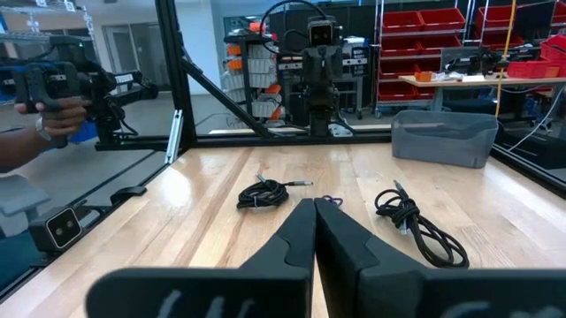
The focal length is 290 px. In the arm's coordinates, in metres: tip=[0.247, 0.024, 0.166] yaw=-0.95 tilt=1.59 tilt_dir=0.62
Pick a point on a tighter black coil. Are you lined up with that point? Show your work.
Tighter black coil: pixel (263, 193)
Spot straight below the gripper: below the image
Gap right in the image ≈ -0.056 m
Gap up in the image ≈ 0.319 m
Image right, in the arm's axes = (cos(yaw), sin(yaw)) = (cos(-0.95), sin(-0.95)) = (0.582, -0.813)
Image up, in the arm's axes = (-sin(yaw), cos(yaw)) = (0.813, 0.582)
Move = gap right * image right + gap up * image up = -0.056 * (0.582, -0.813) + 0.319 * (0.813, 0.582) = (0.227, 0.231) m
Target = tip + move = (0.247, 0.024) + (0.227, 0.231) = (0.474, 0.255) m
Distance to move = sqrt(0.227^2 + 0.231^2) = 0.324 m
Lined up (within 0.02 m)? 0.324 >= 0.02, so no
